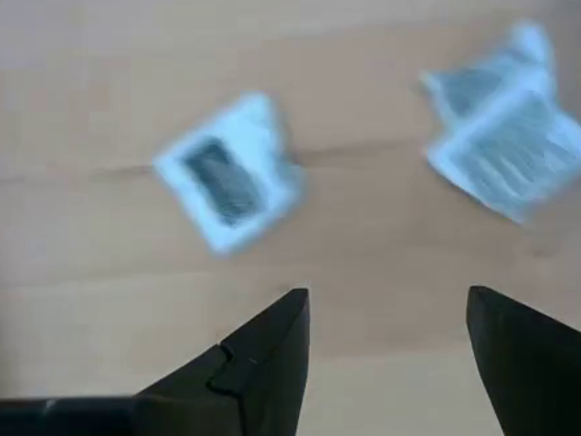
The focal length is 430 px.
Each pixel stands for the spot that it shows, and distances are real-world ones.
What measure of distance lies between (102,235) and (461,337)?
165 mm

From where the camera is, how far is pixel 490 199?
17.2cm

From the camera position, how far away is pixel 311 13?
179 millimetres

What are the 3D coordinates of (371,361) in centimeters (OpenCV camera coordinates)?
(3.7, 6.5, 19.0)

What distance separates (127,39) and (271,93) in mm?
63

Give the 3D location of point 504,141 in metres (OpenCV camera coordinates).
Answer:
(0.087, -0.031, 0.165)

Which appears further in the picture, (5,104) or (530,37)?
(5,104)

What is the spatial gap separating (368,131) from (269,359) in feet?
0.43

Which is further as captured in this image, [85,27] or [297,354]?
[85,27]

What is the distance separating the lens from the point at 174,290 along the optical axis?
196 mm

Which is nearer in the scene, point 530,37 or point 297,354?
point 297,354

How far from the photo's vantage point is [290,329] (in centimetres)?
8.3

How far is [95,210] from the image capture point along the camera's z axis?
0.643 feet

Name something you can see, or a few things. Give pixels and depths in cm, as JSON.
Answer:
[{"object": "table", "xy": [53, 90], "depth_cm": 19.3}]

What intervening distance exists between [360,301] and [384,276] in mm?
15

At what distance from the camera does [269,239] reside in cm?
18.9

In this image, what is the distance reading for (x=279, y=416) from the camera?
7.7 centimetres

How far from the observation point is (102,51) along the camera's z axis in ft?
0.62
